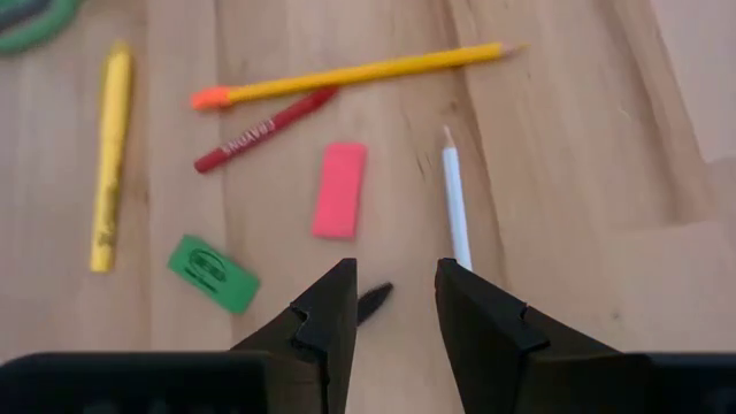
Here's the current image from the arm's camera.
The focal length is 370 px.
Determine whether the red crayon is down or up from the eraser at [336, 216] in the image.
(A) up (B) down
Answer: A
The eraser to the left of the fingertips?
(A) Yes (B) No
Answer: A
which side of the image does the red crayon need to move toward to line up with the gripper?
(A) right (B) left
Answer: A
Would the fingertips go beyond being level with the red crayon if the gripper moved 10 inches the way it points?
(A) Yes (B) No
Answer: A
